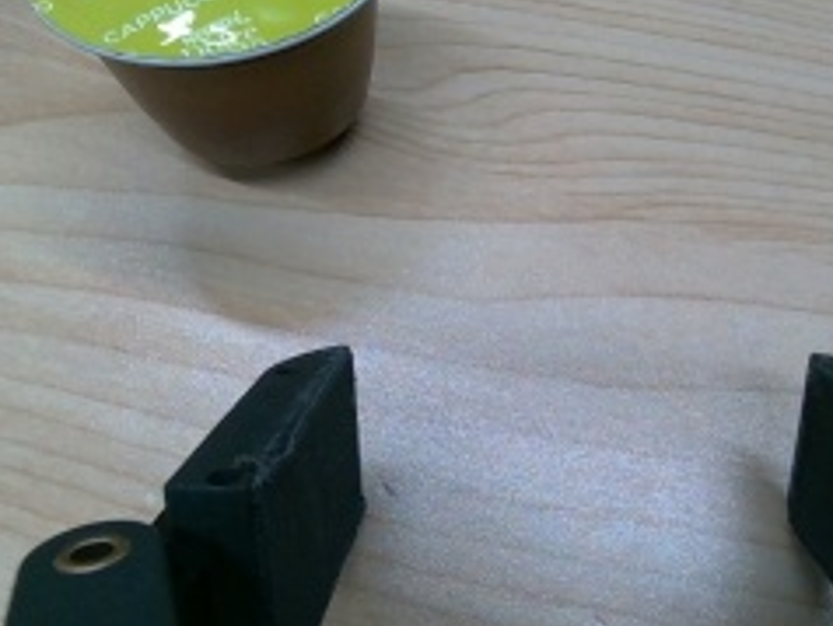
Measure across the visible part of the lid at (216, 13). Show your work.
Physical size ≈ 4.3 cm
Endpoints: (40, 13), (351, 13)
Size in pixels = 351 - 40 = 311 px
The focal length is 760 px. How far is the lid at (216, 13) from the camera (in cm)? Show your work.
Depth = focal length · physical size / size in pixels = 760 · 4.3 / 311 = 10.5 cm
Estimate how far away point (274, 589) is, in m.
0.064
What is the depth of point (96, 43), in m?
0.100
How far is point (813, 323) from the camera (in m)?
0.122
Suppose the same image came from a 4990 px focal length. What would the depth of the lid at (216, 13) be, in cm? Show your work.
Depth = focal length · physical size / size in pixels = 4990 · 4.3 / 311 = 69.0 cm
